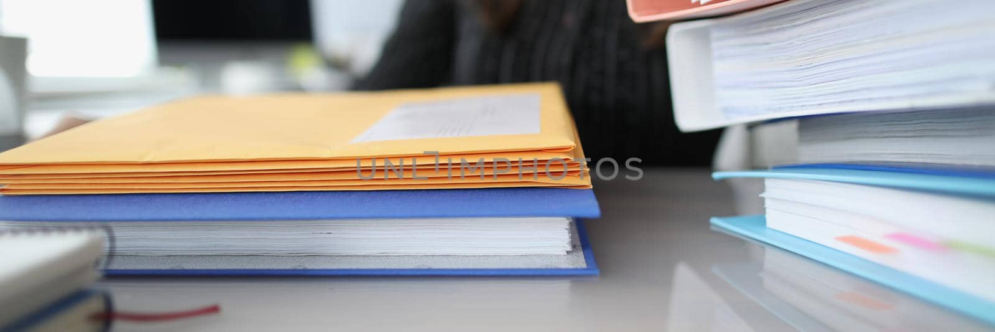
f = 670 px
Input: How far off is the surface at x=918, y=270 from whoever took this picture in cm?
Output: Roughly 21.3 cm
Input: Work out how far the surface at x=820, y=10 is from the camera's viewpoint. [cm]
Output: Roughly 24.7 cm
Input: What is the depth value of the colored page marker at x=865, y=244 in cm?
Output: Roughly 23.4 cm
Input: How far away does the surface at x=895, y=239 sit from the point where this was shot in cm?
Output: Roughly 22.1 cm
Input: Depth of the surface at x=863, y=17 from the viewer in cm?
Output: Roughly 23.1 cm
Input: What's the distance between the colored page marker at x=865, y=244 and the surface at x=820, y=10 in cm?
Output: Roughly 8.6 cm
